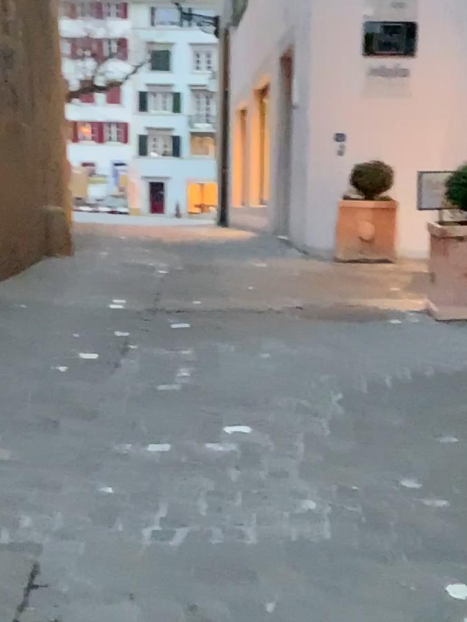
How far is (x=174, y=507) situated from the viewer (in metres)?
3.39

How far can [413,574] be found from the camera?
9.48 ft

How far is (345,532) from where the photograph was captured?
10.4ft

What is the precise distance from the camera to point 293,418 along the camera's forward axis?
438 centimetres

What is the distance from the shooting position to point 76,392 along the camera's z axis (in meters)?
4.79

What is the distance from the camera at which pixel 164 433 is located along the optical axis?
4.17 meters
